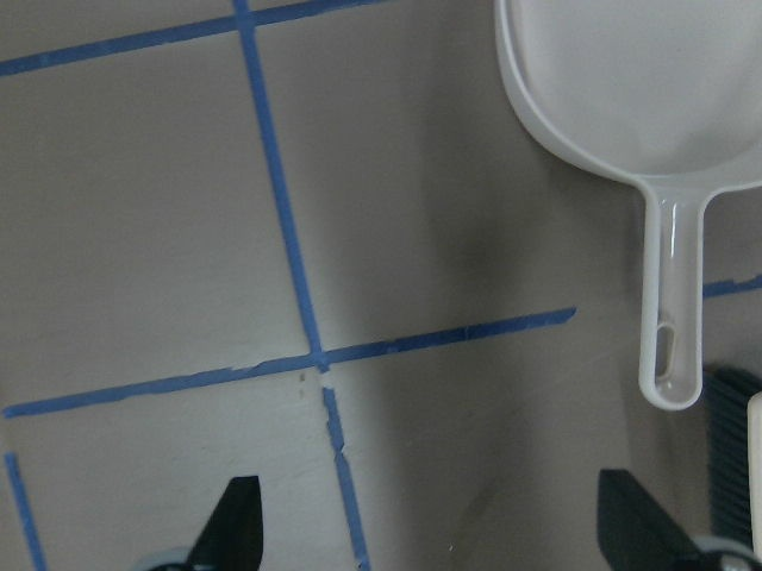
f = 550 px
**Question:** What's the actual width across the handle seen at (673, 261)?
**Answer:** 1.3 inches

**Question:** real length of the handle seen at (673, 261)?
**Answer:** 5.1 inches

